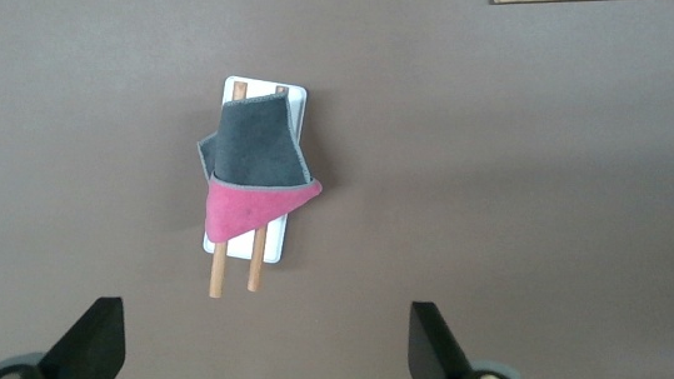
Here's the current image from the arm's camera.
Before approaching the cloth at (256, 163), how far must I move horizontally and vertically to be lined up? Roughly is fine.
The lateral and vertical move bringing the gripper in line with the cloth at (256, 163) is 4 cm left and 1 cm up.
Let me know the depth of the cloth at (256, 163). Roughly is fine.
The cloth at (256, 163) has a depth from the camera of 52 cm.
